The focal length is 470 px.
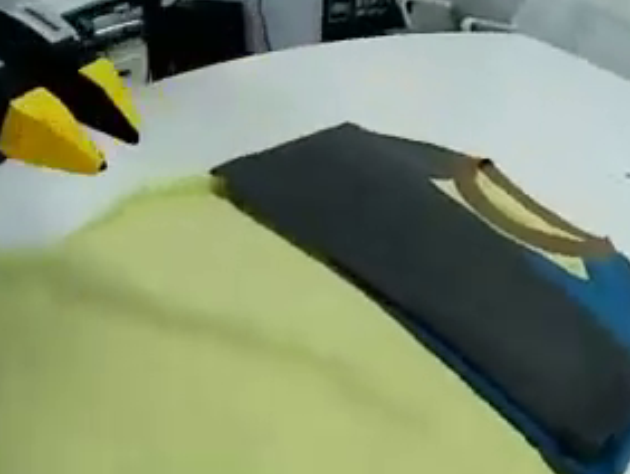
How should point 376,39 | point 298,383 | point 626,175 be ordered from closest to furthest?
point 298,383 < point 626,175 < point 376,39

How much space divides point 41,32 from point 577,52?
3.823ft

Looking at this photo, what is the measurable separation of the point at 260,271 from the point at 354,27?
2.151 meters

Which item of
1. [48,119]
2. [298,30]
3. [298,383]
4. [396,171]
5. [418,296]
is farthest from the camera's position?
[298,30]

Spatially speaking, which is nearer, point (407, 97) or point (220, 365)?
point (220, 365)

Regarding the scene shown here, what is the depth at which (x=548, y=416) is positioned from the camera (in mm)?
193

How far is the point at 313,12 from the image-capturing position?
2.002 meters

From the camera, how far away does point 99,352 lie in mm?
225

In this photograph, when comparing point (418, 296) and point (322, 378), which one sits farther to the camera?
point (418, 296)

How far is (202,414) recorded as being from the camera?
0.197m

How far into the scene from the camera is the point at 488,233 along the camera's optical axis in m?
0.309

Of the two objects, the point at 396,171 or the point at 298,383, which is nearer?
the point at 298,383

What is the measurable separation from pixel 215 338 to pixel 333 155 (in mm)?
198

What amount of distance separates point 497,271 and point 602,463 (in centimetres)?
13.5

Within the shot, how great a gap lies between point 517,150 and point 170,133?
0.330 metres

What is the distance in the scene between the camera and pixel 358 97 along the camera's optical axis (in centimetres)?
51.3

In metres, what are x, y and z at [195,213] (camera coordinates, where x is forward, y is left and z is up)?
(0.320, 0.081, 0.018)

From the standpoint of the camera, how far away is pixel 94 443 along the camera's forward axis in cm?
18.3

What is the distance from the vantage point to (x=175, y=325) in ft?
0.787

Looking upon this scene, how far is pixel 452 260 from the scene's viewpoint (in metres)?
0.282

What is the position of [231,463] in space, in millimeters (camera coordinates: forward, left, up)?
(179, 36, -93)

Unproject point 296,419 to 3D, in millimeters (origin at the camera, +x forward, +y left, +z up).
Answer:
(197, 9, -80)

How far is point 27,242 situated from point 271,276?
19.1 cm
